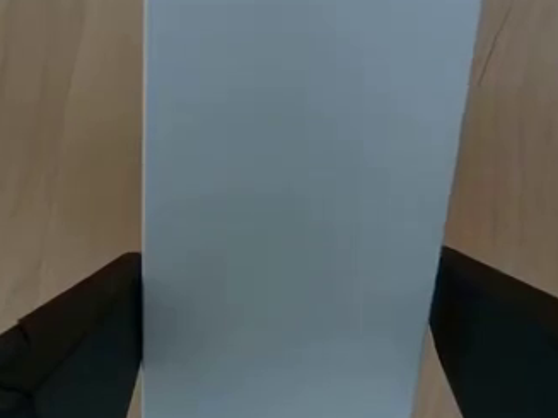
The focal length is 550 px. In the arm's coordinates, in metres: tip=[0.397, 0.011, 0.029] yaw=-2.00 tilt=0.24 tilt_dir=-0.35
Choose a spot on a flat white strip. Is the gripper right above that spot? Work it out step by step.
Flat white strip: at (313, 123)
Spot straight below the gripper: (282, 276)
Gap right in the picture ≈ 0.003 m
Gap up in the picture ≈ 0.030 m
Picture right, in the arm's axes = (cos(yaw), sin(yaw)) = (cos(-2.00), sin(-2.00)) = (-0.416, -0.909)
Picture up, in the arm's axes = (-sin(yaw), cos(yaw)) = (0.909, -0.416)
Move = gap right × picture right + gap up × picture up = 0.003 × (-0.416, -0.909) + 0.030 × (0.909, -0.416) = (0.026, -0.015) m
New position = tip + move = (0.397, 0.011) + (0.026, -0.015) = (0.423, -0.004) m
Distance to move = √(0.026² + (-0.015)²) = 0.030 m
Lined up (within 0.02 m)? 0.030 ≥ 0.02, so no
